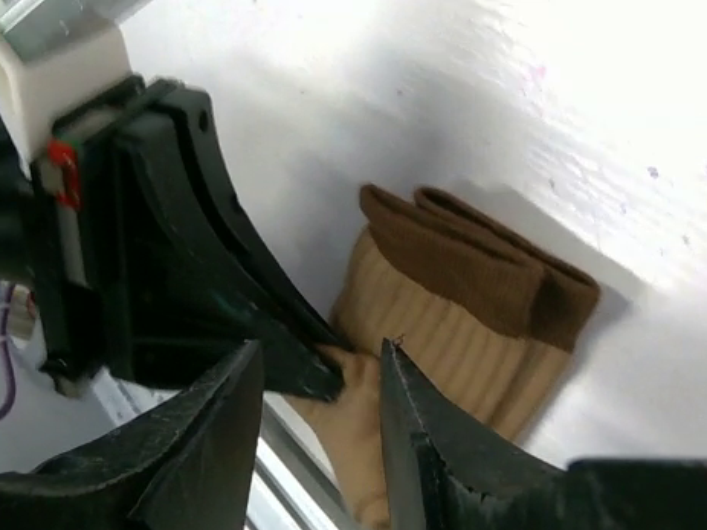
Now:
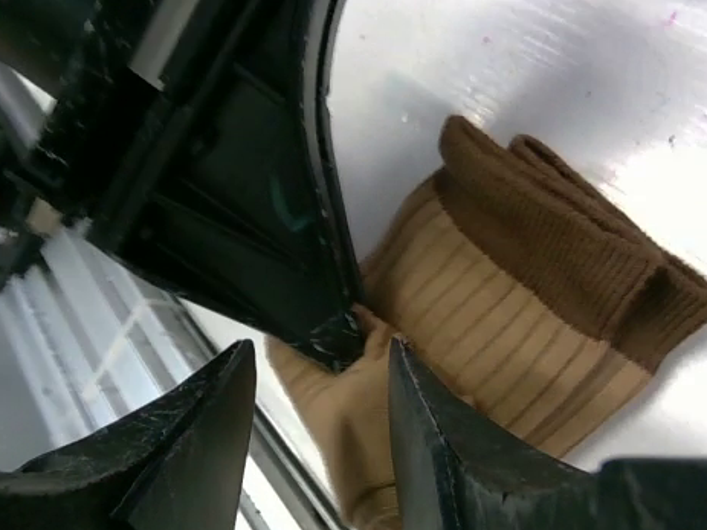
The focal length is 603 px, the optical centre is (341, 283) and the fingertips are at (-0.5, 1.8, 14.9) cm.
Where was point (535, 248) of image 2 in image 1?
[452, 277]
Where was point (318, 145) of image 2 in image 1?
[235, 257]
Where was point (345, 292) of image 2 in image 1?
[304, 349]
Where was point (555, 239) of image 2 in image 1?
[462, 269]
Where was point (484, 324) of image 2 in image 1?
[435, 338]
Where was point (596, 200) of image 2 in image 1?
[490, 230]
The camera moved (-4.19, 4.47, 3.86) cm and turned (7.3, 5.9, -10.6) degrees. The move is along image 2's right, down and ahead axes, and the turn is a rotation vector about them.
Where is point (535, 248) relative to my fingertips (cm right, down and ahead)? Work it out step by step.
Match in image 1: (452, 277)
Lens distortion: small
Without the rotation = (452, 277) rotated by (-7.3, -5.9, 10.6) degrees = (382, 368)
Parallax in x = 382 - 535 = -153 px
Pixels from centre = 382 - 341 = 41 px
Depth = (focal length × move right - pixels from centre × move ahead) / parallax = (603 × (-4.19) - 41 × 3.86) / (-153) = (-2526.57 - 158.26) / (-153) = -2684.83 / (-153) = 17.5 cm
Right of the camera = (x - centre x) × depth / focal length = (535 - 341) × 17.5 / 603 = 5.6 cm
Down from the camera = (y - centre y) × depth / focal length = (248 - 283) × 17.5 / 603 = -1.0 cm
Offset = (right, down, depth) - fingertips = (5.6, -1.0, 17.5) - (-0.5, 1.8, 14.9) = (6.1, -2.8, 2.6) cm
Would the fingertips close on that exact spot? no
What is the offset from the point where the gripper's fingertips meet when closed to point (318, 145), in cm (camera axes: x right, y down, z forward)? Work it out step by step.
Match in image 1: (235, 257)
Lens distortion: small
Without the rotation = (235, 257) rotated by (-7.3, -5.9, 10.6) degrees = (169, 308)
Parallax in y = 308 - 145 = 163 px
Pixels from centre = 308 - 283 = 25 px
Depth = (focal length × move down - pixels from centre × move ahead) / parallax = (603 × 4.47 - 25 × 3.86) / 163 = (2695.41 - 96.5) / 163 = 2598.91 / 163 = 15.9 cm
Right of the camera = (x - centre x) × depth / focal length = (318 - 341) × 15.9 / 603 = -0.6 cm
Down from the camera = (y - centre y) × depth / focal length = (145 - 283) × 15.9 / 603 = -3.6 cm
Offset = (right, down, depth) - fingertips = (-0.6, -3.6, 15.9) - (-0.5, 1.8, 14.9) = (-0.1, -5.4, 1.0) cm
Would the fingertips close on that exact spot? no
